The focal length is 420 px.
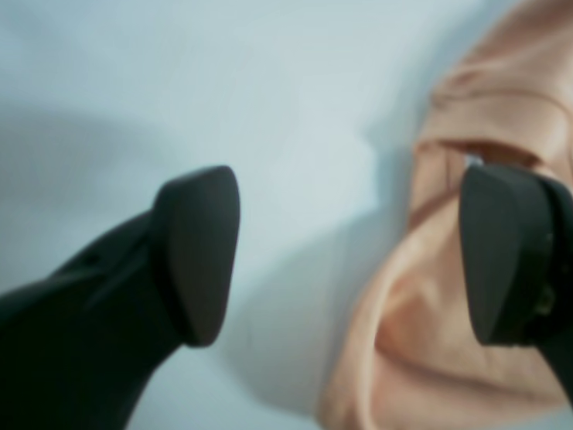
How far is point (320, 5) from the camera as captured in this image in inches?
7.17

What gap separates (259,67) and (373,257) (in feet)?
0.323

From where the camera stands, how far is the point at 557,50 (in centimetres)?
17.0

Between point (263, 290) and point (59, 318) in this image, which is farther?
point (263, 290)

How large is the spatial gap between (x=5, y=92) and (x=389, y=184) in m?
0.174

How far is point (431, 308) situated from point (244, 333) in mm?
88

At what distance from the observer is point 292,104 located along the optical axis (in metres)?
0.188

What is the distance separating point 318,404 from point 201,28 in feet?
0.592

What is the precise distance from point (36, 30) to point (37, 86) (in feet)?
0.078

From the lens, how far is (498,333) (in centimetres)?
7.9

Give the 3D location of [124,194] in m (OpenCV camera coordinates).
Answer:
(-0.071, -0.009, 0.204)

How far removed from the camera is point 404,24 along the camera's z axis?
0.177m

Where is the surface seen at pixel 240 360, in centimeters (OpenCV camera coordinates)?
(-2.1, 6.9, 20.6)

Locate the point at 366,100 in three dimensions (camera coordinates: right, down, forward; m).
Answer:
(0.036, -0.051, 0.183)

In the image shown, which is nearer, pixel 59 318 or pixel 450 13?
pixel 59 318

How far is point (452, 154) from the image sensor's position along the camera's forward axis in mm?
178

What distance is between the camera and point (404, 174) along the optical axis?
18.5 cm

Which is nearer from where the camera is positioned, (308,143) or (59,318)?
(59,318)

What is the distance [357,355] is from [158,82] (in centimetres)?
15.1

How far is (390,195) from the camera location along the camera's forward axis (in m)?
0.187

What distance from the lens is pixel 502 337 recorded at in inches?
3.15
